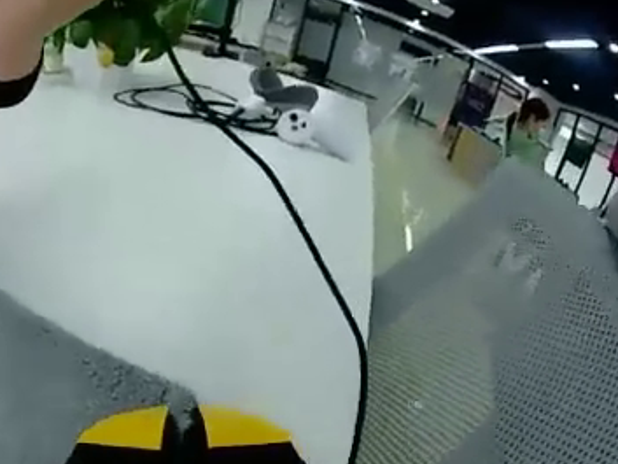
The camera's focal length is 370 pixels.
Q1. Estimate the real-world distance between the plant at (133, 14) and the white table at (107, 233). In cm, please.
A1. ~49.7 cm

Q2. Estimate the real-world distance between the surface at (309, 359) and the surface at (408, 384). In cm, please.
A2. ~6.7 cm

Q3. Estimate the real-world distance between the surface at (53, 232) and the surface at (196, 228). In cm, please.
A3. ~11.9 cm

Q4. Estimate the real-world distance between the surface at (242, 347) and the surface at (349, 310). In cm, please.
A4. ~10.1 cm

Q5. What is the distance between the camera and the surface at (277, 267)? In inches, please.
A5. ~11.8 in

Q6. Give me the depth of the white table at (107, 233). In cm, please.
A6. ~24.9 cm

